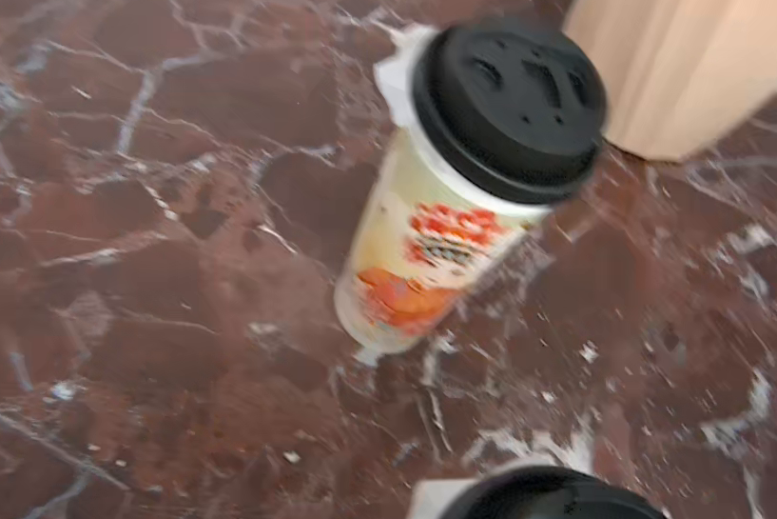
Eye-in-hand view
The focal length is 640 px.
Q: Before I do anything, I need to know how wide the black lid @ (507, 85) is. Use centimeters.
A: 7.8 centimeters
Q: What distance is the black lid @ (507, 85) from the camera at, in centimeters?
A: 26.4 centimeters
